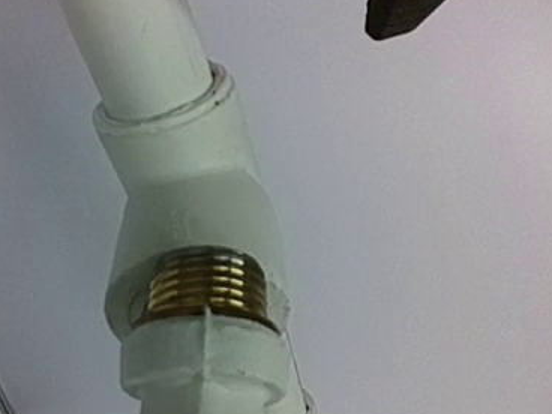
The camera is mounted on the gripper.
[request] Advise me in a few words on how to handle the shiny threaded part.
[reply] Gently, without scratching the threads.
[request] What's the distance to the surface at x=191, y=174 from the camera position? [centimeters] No need to be exact.
[reply] Roughly 11cm.
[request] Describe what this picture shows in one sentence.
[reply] A white pipe joined to a white fitting with a gold-coloured threaded section stands against a plain, pale greyish background, with a dark object poking in at the top.
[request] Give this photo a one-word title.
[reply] Plumbing
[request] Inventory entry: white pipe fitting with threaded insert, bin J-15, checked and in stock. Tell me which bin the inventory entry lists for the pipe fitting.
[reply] The pipe fitting is listed in bin J-15.
